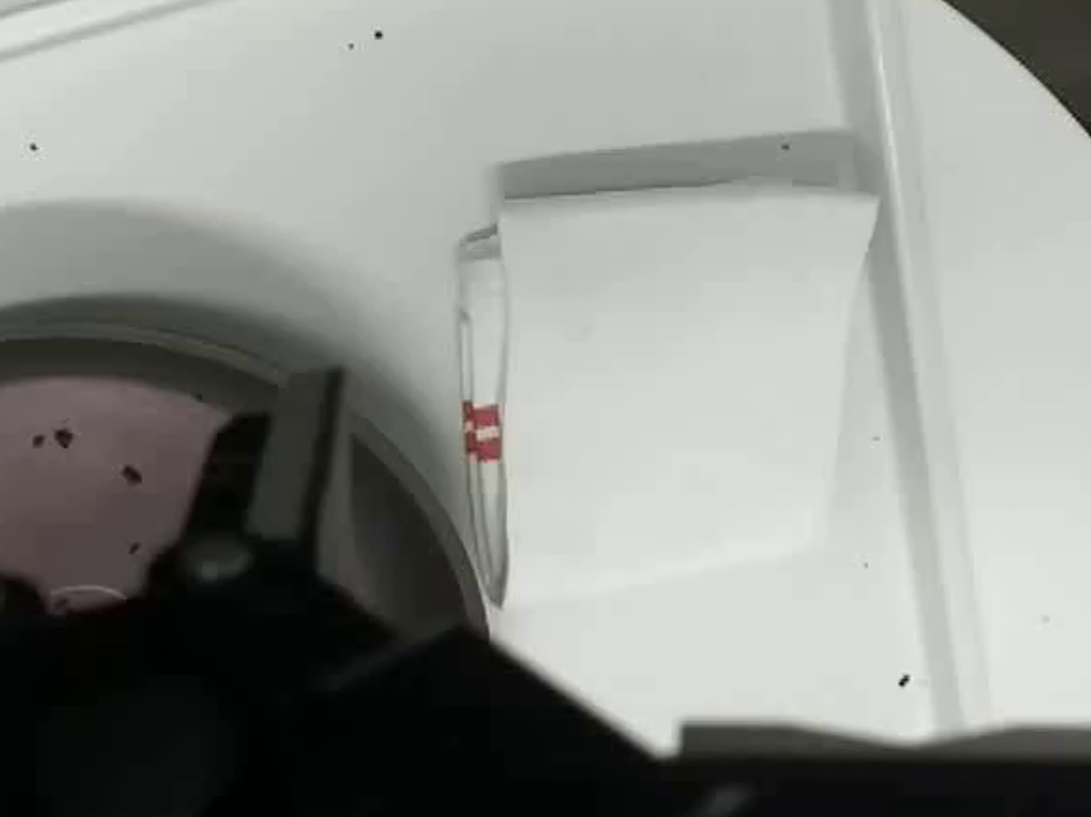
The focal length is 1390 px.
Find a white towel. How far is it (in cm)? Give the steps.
Pixel: (664, 297)
Opposite edges: (468, 406), (843, 378)
Span in pixels = sqrt((843 - 468)**2 + (406 - 378)**2) = 376 px
Physical span ~ 15.4 cm
Depth = focal length * physical span / span in pixels = 1390 * 15.4 / 376 = 56.9 cm
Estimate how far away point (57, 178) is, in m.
0.49
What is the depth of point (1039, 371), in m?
0.58
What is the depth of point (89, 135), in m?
0.49
